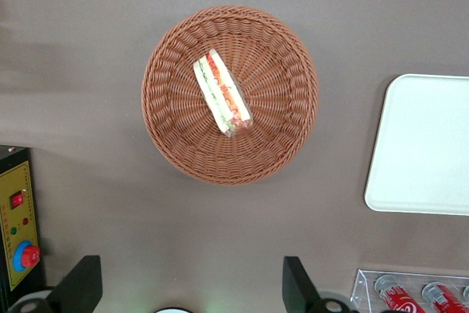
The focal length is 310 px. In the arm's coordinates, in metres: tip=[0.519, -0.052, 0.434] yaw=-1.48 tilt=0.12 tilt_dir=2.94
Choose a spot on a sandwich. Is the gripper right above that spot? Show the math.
Sandwich: at (222, 93)
Where the gripper would land: (217, 126)
Gap right in the picture ≈ 0.011 m
Gap up in the picture ≈ 0.064 m
Picture right, in the arm's axes = (cos(yaw), sin(yaw)) = (cos(-1.48), sin(-1.48)) = (0.091, -0.996)
Picture up, in the arm's axes = (-sin(yaw), cos(yaw)) = (0.996, 0.091)
Move = gap right * picture right + gap up * picture up = 0.011 * (0.091, -0.996) + 0.064 * (0.996, 0.091) = (0.065, -0.005) m
Goal = tip + move = (0.519, -0.052) + (0.065, -0.005) = (0.584, -0.057) m
Distance to move = sqrt(0.065^2 + (-0.005)^2) = 0.065 m
Lined up (within 0.02 m)? 0.065 >= 0.02, so no
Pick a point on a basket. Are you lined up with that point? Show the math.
Basket: at (176, 142)
Where the gripper would land: (217, 126)
Gap right in the picture ≈ -0.074 m
Gap up in the picture ≈ -0.027 m
Picture right, in the arm's axes = (cos(yaw), sin(yaw)) = (cos(-1.48), sin(-1.48)) = (0.091, -0.996)
Picture up, in the arm's axes = (-sin(yaw), cos(yaw)) = (0.996, 0.091)
Move = gap right * picture right + gap up * picture up = -0.074 * (0.091, -0.996) + (-0.027) * (0.996, 0.091) = (-0.034, 0.071) m
Goal = tip + move = (0.519, -0.052) + (-0.034, 0.071) = (0.485, 0.019) m
Distance to move = sqrt((-0.034)^2 + 0.071^2) = 0.079 m
Lined up (within 0.02 m)? 0.079 >= 0.02, so no
